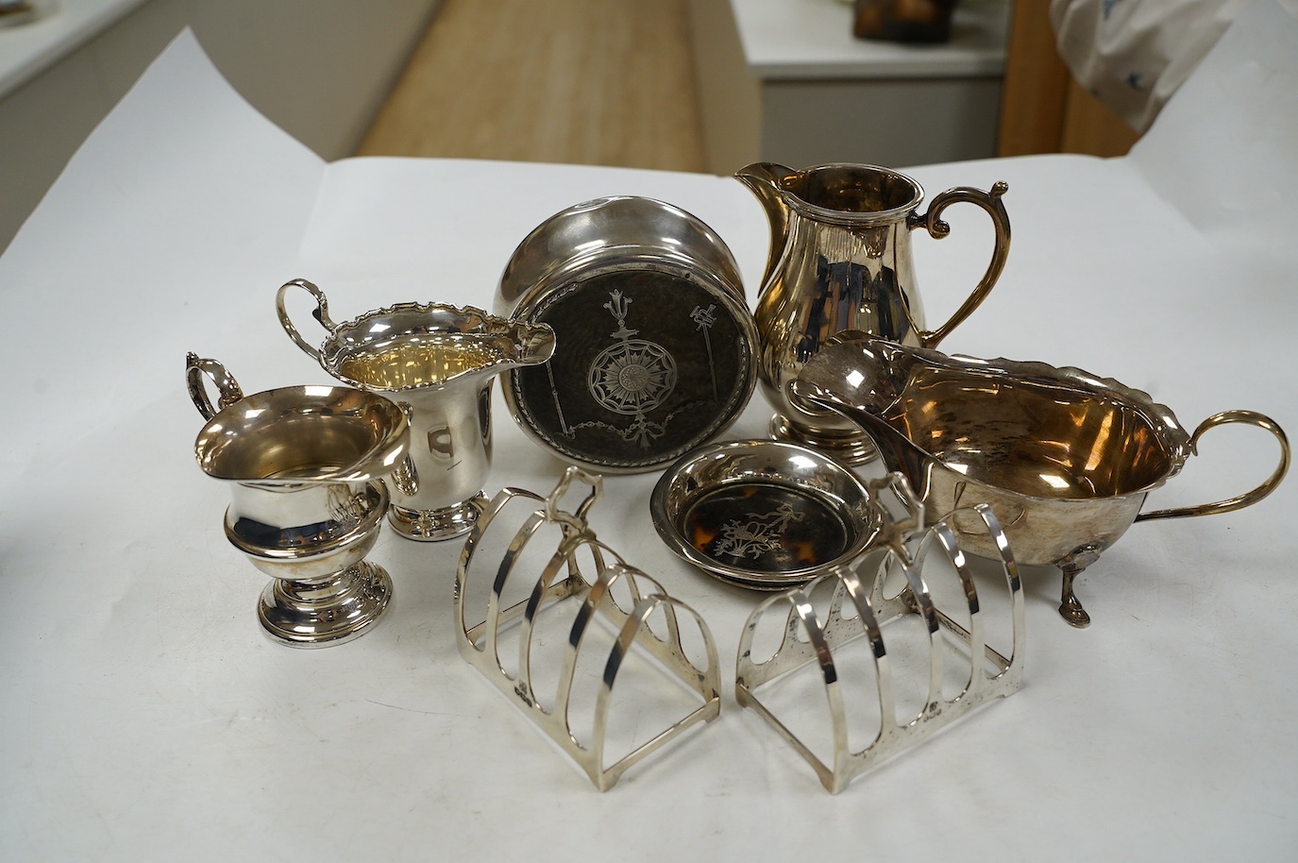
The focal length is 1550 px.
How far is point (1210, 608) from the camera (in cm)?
61.5
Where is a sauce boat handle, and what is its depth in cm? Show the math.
Location: (1241, 498)
Edge pixels: (1137, 520), (1276, 425)
Span in pixels = √((1276 − 1137)² + (520 − 425)²) = 168 px
True span ≈ 6.4 cm
Depth = focal length × true span ÷ span in pixels = 1550 × 6.4 ÷ 168 = 59.0 cm
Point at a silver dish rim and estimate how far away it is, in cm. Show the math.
Location: (722, 457)
Edge pixels: (649, 501), (883, 516)
Span in pixels = √((883 − 649)² + (516 − 501)²) = 234 px
True span ≈ 9.6 cm
Depth = focal length × true span ÷ span in pixels = 1550 × 9.6 ÷ 234 = 63.6 cm
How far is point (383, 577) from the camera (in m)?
0.621
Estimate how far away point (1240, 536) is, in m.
0.652
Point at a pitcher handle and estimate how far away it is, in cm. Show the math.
Location: (945, 228)
Edge pixels: (935, 346), (978, 188)
Span in pixels = √((978 − 935)² + (346 − 188)²) = 164 px
True span ≈ 6.8 cm
Depth = focal length × true span ÷ span in pixels = 1550 × 6.8 ÷ 164 = 64.3 cm
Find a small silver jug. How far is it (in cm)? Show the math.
Location: (847, 277)
Edge pixels: (782, 437), (890, 170)
Span in pixels = √((890 − 782)² + (437 − 170)²) = 288 px
True span ≈ 12.1 cm
Depth = focal length × true span ÷ span in pixels = 1550 × 12.1 ÷ 288 = 65.1 cm
